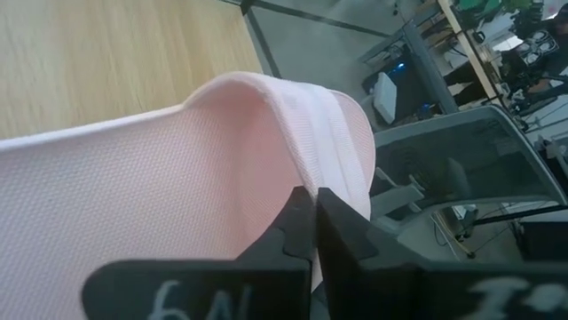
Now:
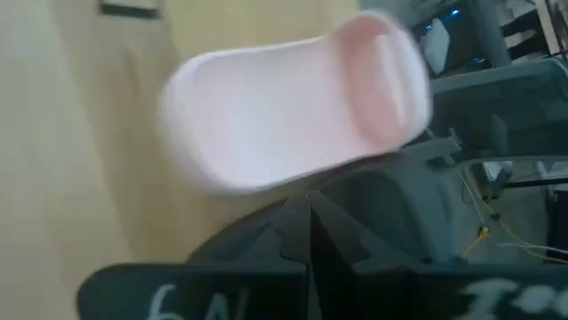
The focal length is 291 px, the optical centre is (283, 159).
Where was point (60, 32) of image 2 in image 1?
out of view
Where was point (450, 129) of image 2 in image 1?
[410, 176]
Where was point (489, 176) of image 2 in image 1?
[458, 215]
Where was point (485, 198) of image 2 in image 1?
[457, 238]
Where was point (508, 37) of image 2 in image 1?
[451, 86]
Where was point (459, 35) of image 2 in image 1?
[405, 85]
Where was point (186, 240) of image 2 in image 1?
out of view
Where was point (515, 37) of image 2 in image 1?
[457, 86]
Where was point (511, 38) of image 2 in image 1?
[454, 87]
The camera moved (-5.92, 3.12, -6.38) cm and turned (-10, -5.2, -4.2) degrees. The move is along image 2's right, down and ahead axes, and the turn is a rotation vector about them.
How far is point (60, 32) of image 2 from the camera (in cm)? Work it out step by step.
Same point in image 1: out of view, so can't triangulate
Depth by eye: about 26.1 cm
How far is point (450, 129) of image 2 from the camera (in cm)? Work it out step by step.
Same point in image 1: (410, 176)
Lens distortion: small
Corrected for the turn = (410, 176) rotated by (10, 5.2, 4.2) degrees = (443, 135)
Parallax in x = 443 - 450 = -7 px, too small to triangulate
Depth by eye: about 111.4 cm
